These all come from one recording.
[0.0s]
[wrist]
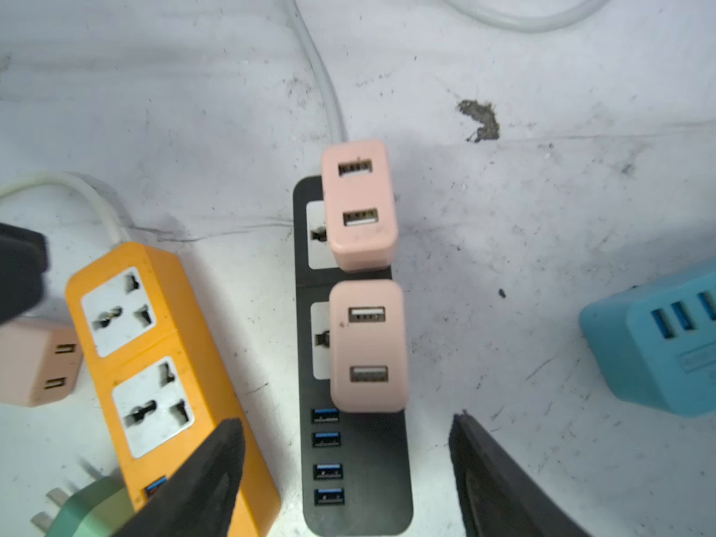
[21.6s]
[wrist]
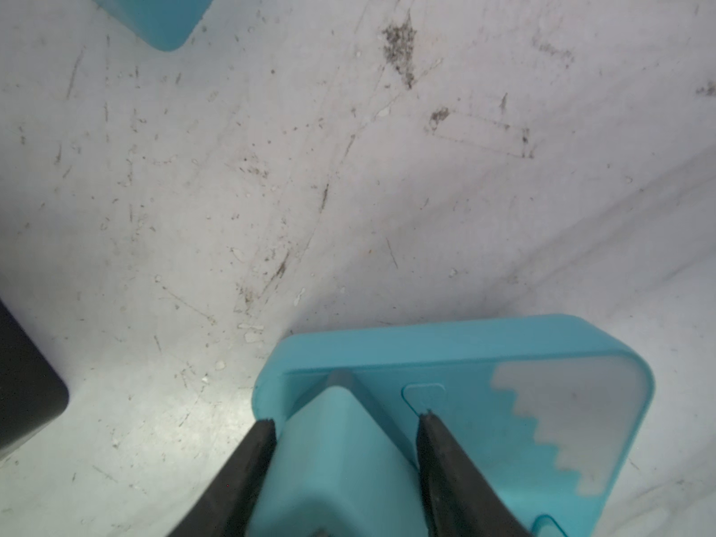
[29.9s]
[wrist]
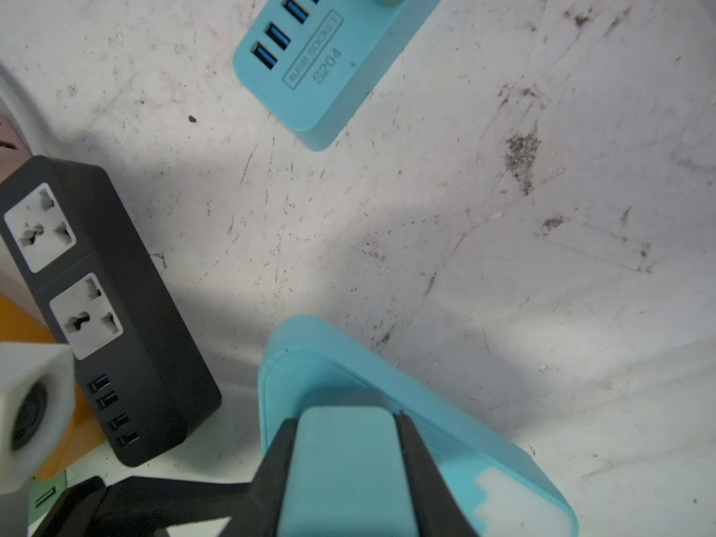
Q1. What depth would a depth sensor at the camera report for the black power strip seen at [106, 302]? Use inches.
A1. 5.9 in

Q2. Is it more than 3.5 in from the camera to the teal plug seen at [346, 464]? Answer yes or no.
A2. no

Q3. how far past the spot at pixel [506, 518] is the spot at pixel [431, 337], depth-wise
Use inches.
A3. 2.0 in

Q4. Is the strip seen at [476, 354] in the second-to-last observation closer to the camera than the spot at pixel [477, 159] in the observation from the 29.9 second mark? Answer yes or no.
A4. yes

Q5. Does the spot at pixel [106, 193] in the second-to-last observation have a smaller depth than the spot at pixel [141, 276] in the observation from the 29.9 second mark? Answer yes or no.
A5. yes

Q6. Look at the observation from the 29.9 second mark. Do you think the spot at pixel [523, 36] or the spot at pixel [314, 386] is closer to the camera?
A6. the spot at pixel [314, 386]

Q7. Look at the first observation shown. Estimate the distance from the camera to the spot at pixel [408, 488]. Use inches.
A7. 5.4 in

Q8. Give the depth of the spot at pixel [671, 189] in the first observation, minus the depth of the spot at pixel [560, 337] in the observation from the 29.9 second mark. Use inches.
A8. 1.0 in

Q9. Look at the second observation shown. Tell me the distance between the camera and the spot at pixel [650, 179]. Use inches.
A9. 6.1 in

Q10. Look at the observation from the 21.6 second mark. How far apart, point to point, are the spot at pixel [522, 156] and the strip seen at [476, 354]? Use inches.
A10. 3.8 in

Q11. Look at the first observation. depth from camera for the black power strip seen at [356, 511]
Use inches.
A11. 5.3 in

